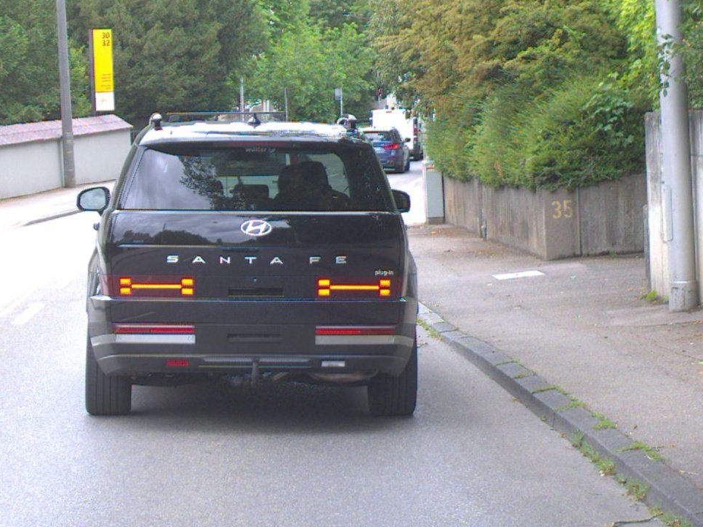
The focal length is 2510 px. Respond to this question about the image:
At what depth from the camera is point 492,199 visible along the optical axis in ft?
126

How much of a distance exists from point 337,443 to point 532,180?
17.4 m

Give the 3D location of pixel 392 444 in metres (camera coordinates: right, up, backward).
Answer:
(0.23, -1.01, -14.17)

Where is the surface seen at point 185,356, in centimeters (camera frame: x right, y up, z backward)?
(-87, -49, -1320)

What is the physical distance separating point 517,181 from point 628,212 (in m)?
3.55

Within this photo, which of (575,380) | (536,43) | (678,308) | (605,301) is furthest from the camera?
(536,43)

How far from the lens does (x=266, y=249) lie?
1310cm

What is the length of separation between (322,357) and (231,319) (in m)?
0.54

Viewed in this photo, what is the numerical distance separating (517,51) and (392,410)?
17.7 m

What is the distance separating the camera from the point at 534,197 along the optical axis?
103 feet

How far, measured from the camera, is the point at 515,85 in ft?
105

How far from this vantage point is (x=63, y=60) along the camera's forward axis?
7363 cm

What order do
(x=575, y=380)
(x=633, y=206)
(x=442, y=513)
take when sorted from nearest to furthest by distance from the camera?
1. (x=442, y=513)
2. (x=575, y=380)
3. (x=633, y=206)

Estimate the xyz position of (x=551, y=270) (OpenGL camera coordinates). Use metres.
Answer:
(2.40, -0.08, -30.32)

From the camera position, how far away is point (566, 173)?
95.0ft

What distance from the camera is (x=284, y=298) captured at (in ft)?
43.3

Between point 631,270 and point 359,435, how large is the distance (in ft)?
47.4

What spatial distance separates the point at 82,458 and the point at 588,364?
5.71m

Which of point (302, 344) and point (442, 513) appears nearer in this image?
point (442, 513)

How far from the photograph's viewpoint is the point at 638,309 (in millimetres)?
23313

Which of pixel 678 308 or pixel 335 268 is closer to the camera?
pixel 335 268

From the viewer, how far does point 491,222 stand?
127 feet

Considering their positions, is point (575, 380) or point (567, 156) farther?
point (567, 156)
